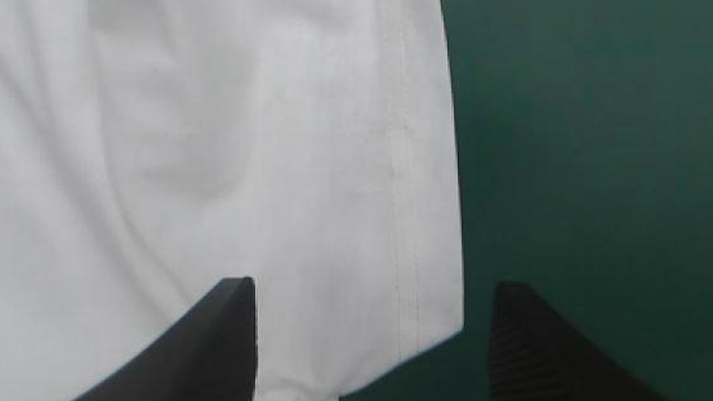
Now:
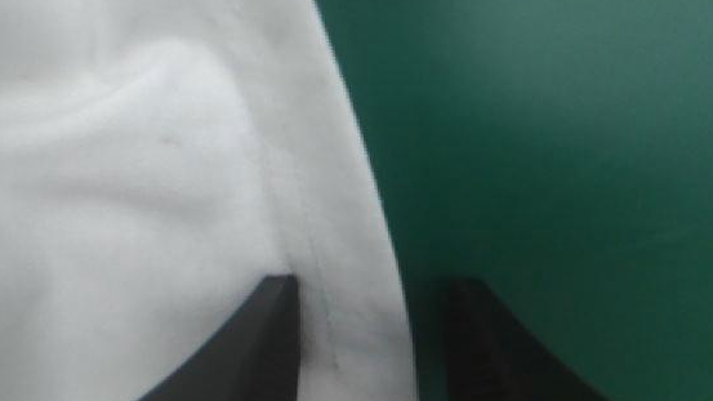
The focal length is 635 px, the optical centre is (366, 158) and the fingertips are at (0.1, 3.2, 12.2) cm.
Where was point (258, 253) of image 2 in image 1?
[368, 51]
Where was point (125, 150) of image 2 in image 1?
out of view
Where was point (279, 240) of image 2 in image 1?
[380, 44]
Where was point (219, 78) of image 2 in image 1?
out of view
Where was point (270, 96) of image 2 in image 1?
out of view
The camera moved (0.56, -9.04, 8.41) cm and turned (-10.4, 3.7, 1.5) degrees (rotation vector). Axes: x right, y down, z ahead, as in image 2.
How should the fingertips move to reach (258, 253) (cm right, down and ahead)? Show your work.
In image 1: (368, 51)
Lens distortion: small
Corrected for the turn = (368, 51) rotated by (10.4, -3.7, -1.5) degrees = (321, -73)
Parallax in y = -73 - 253 = -326 px
Pixels from centre = -73 - 158 = -231 px
Depth = (focal length * move down - pixels from centre * move ahead) / parallax = (635 * (-9.04) - (-231) * 8.41) / (-326) = (-5740.4 - (-1942.71)) / (-326) = -3797.69 / (-326) = 11.6 cm
Right of the camera = (x - centre x) * depth / focal length = (258 - 366) * 11.6 / 635 = -2.0 cm
Down from the camera = (y - centre y) * depth / focal length = (253 - 158) * 11.6 / 635 = 1.7 cm
Offset = (right, down, depth) - fingertips = (-2.0, 1.7, 11.6) - (0.1, 3.2, 12.2) = (-2.1, -1.5, -0.6) cm
Would closing now pinch that exact spot? maybe
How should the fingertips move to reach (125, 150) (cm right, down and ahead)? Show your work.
In image 1: out of view, so can't triangulate
Depth: about 10.8 cm
Right of the camera = (x - centre x) * depth / focal length = (125 - 366) * 10.8 / 635 = -4.1 cm
Down from the camera = (y - centre y) * depth / focal length = (150 - 158) * 10.8 / 635 = -0.1 cm
Offset = (right, down, depth) - fingertips = (-4.1, -0.1, 10.8) - (0.1, 3.2, 12.2) = (-4.2, -3.3, -1.4) cm
Would closing now pinch that exact spot? no
